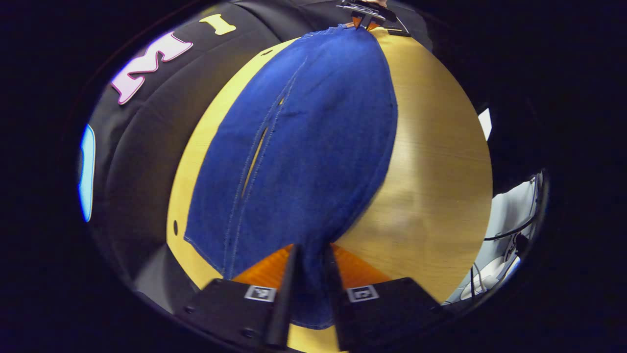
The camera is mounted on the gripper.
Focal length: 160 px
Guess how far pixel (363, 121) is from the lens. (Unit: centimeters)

~16.3 centimeters.

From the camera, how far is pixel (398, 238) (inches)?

~4.8 inches.

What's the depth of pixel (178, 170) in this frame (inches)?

~15.7 inches.

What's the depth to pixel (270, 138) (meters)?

~0.212 meters.

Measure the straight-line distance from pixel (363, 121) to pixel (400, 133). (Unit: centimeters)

~4.5 centimeters.

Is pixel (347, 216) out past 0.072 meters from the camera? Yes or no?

Yes.

